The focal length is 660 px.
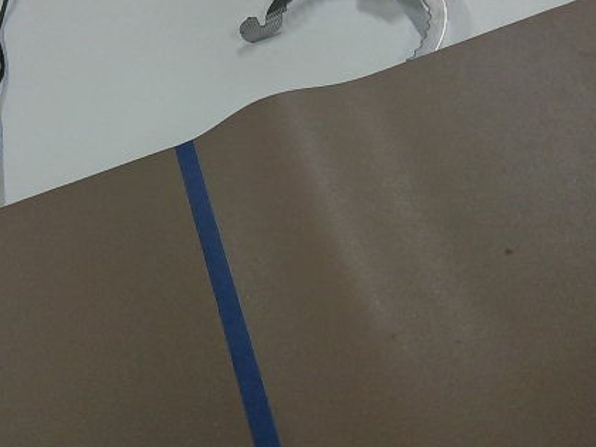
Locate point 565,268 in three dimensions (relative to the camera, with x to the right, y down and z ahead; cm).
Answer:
(11.1, 1.9, 27.8)

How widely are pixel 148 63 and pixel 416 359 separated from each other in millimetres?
349

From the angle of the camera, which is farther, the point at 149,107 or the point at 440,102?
the point at 149,107

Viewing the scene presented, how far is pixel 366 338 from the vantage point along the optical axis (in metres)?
0.277

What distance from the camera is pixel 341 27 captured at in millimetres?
501

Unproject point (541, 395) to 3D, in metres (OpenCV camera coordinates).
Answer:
(0.092, 0.065, 0.256)

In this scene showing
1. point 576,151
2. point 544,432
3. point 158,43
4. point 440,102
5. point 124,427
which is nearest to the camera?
point 544,432

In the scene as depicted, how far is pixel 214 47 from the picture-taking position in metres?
0.513

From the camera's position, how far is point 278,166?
1.058 feet

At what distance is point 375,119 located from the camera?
1.075ft

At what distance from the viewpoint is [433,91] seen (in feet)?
1.083

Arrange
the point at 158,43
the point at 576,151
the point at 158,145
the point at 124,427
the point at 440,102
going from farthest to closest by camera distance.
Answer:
the point at 158,43 > the point at 158,145 > the point at 440,102 > the point at 576,151 > the point at 124,427

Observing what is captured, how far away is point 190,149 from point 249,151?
0.103 feet

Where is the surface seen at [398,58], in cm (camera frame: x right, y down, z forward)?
(7.3, -12.0, 47.8)

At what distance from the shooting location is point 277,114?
0.334 meters

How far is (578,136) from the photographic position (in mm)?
305

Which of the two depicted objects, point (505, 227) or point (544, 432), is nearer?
point (544, 432)

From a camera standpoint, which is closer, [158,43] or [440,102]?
[440,102]

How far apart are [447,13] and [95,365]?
0.342 meters

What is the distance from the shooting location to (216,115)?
18.96 inches

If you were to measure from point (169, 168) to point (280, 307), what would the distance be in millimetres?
98

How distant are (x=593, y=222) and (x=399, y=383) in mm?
109

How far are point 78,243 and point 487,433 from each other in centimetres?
20.4
